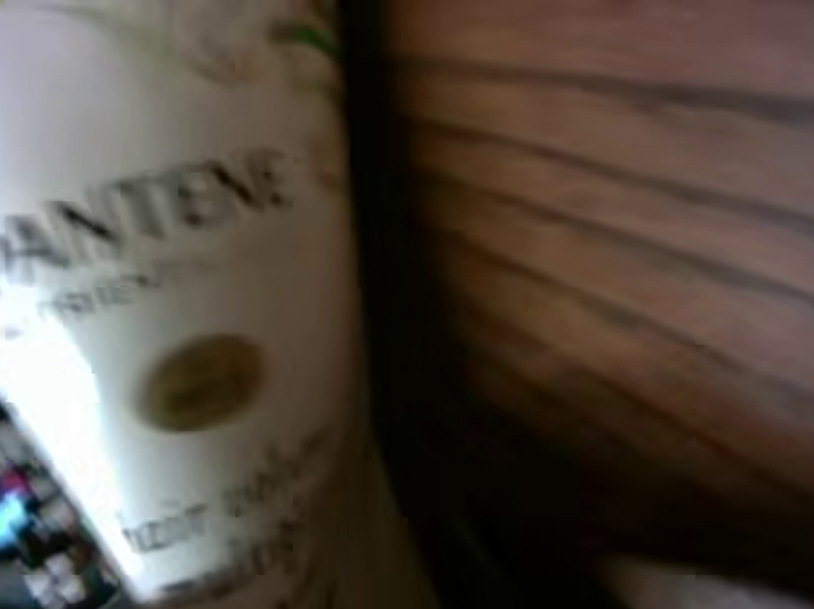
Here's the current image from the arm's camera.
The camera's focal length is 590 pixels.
Looking through the wrist camera, do I go up or down to face the white tube at (85, 144) head-on?
up
How far to the left or right of where the gripper is pointing is the white tube at (85, 144) (cm)?
left by 3.3 cm
